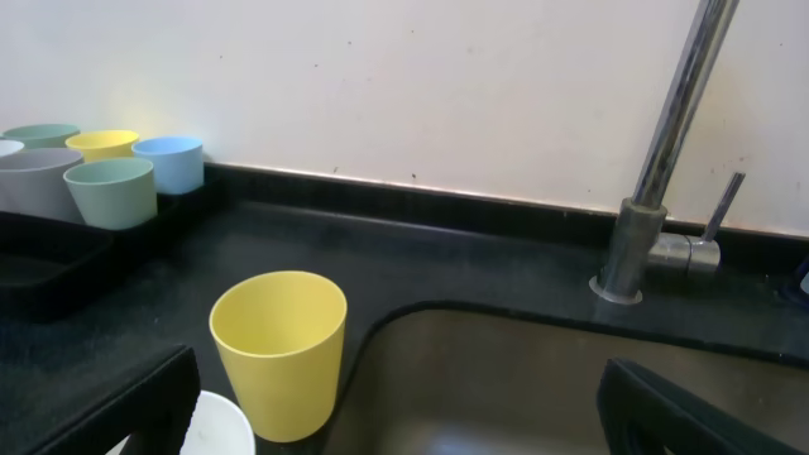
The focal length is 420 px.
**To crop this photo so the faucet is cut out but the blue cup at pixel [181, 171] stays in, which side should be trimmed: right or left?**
right

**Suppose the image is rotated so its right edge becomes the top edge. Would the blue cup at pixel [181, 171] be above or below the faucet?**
below

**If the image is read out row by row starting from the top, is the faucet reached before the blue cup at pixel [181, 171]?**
no

